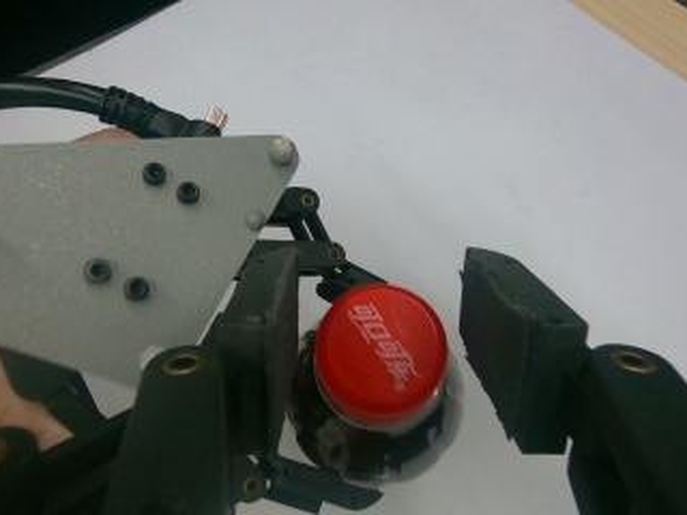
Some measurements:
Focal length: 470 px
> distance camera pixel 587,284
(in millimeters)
303 millimeters
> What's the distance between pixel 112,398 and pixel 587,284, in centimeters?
31.0 centimeters
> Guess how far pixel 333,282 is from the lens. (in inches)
7.2 inches
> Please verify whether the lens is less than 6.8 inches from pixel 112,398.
no
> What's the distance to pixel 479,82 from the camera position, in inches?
14.6 inches
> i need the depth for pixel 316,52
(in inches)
15.5 inches
